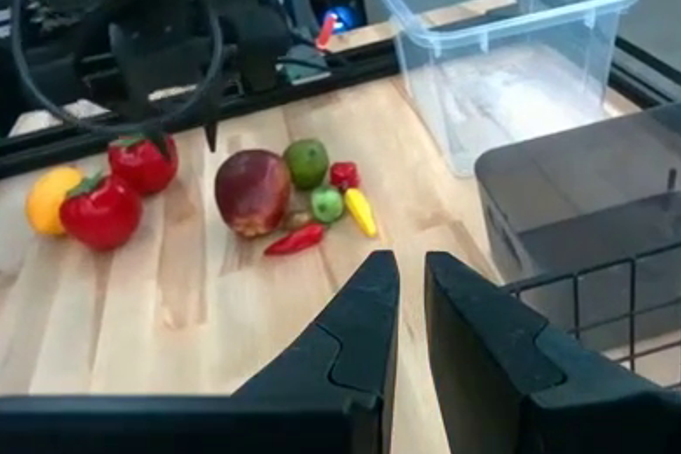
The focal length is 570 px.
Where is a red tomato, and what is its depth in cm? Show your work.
Position in the image: (100, 208)
Endpoints: (74, 190), (132, 234)
Size in the image = √((132 - 74)² + (234 - 190)²) = 73 px
True size ≈ 6.4 cm
Depth = focal length × true size / size in the image = 570 × 6.4 / 73 = 50.0 cm
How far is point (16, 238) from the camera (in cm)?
57.6
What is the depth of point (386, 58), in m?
0.741
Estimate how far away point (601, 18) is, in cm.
44.4
